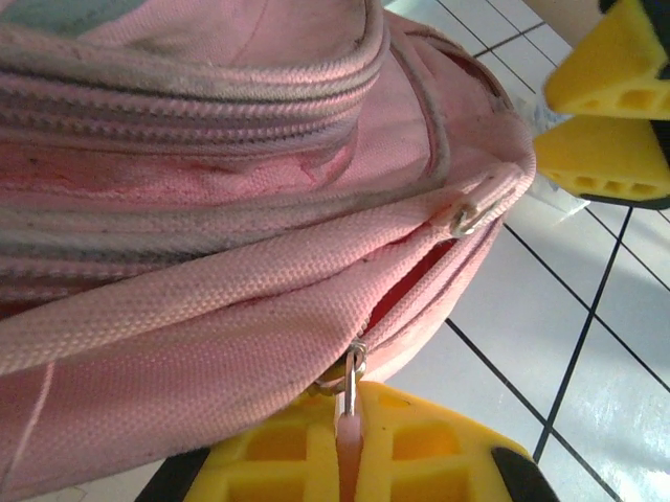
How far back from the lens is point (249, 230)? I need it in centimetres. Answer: From where the picture was taken, point (249, 230) is about 7.1 cm away.
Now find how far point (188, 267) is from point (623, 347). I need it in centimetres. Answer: The Euclidean distance from point (623, 347) to point (188, 267) measures 29.7 cm.
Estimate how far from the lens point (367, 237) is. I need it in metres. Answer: From where the picture was taken, point (367, 237) is about 0.075 m away.
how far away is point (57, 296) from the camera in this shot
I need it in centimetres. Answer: The depth of point (57, 296) is 6.4 cm.
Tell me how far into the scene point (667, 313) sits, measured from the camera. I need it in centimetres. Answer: In camera coordinates, point (667, 313) has a depth of 31.0 cm.
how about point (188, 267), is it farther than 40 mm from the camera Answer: Yep
